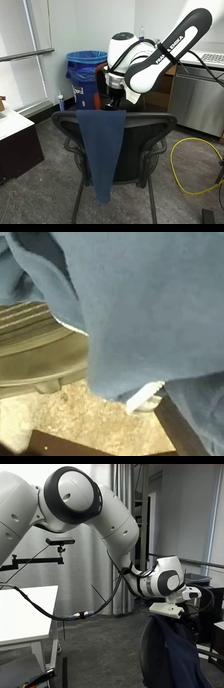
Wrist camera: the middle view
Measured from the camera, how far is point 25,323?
0.654 meters

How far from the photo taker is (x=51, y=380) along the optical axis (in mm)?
639

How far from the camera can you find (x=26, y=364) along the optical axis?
2.118ft

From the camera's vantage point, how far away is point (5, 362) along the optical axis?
0.657m

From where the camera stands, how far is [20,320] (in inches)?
25.79

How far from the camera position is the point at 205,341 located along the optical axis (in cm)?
16.8

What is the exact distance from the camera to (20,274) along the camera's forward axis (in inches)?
21.45

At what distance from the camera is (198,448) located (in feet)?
1.213
